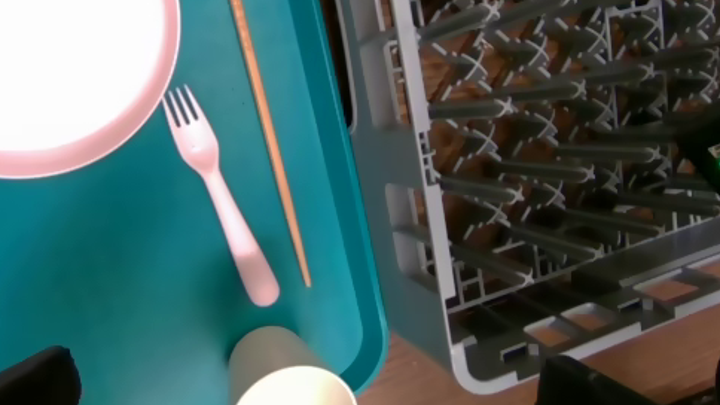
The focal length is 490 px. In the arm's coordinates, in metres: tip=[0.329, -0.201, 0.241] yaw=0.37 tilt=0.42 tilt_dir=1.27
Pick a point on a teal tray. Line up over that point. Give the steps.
Teal tray: pixel (75, 259)
Going straight down, the gripper lands at: (212, 206)
Error right in the picture ≈ -0.087 m
Error up in the picture ≈ -0.034 m
Picture right, in the arm's axes = (cos(yaw), sin(yaw)) = (cos(0.37), sin(0.37)) = (0.932, 0.362)
Picture up, in the arm's axes = (-sin(yaw), cos(yaw)) = (-0.362, 0.932)
Move = error right × picture right + error up × picture up = -0.087 × (0.932, 0.362) + (-0.034) × (-0.362, 0.932) = (-0.069, -0.063) m
Goal = tip + move = (0.329, -0.201) + (-0.069, -0.063) = (0.260, -0.264) m
Distance to move = √((-0.069)² + (-0.063)²) = 0.093 m
Lined up before moving (within 0.02 m)? 0.093 ≥ 0.02, so no
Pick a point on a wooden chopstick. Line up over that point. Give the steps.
Wooden chopstick: pixel (293, 218)
Going straight down, the gripper lands at: (212, 206)
Error right in the picture ≈ 0.056 m
Error up in the picture ≈ -0.010 m
Picture right, in the arm's axes = (cos(yaw), sin(yaw)) = (cos(0.37), sin(0.37)) = (0.932, 0.362)
Picture up, in the arm's axes = (-sin(yaw), cos(yaw)) = (-0.362, 0.932)
Move = error right × picture right + error up × picture up = 0.056 × (0.932, 0.362) + (-0.010) × (-0.362, 0.932) = (0.056, 0.011) m
Goal = tip + move = (0.329, -0.201) + (0.056, 0.011) = (0.385, -0.190) m
Distance to move = √(0.056² + 0.011²) = 0.057 m
Lined up before moving (within 0.02 m)? 0.057 ≥ 0.02, so no
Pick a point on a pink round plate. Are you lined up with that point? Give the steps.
Pink round plate: pixel (5, 30)
Going straight down, the gripper lands at: (212, 206)
Error right in the picture ≈ -0.118 m
Error up in the picture ≈ 0.106 m
Picture right, in the arm's axes = (cos(yaw), sin(yaw)) = (cos(0.37), sin(0.37)) = (0.932, 0.362)
Picture up, in the arm's axes = (-sin(yaw), cos(yaw)) = (-0.362, 0.932)
Move = error right × picture right + error up × picture up = -0.118 × (0.932, 0.362) + 0.106 × (-0.362, 0.932) = (-0.148, 0.056) m
Goal = tip + move = (0.329, -0.201) + (-0.148, 0.056) = (0.181, -0.145) m
Distance to move = √((-0.148)² + 0.056²) = 0.158 m
Lined up (within 0.02 m)? 0.158 ≥ 0.02, so no
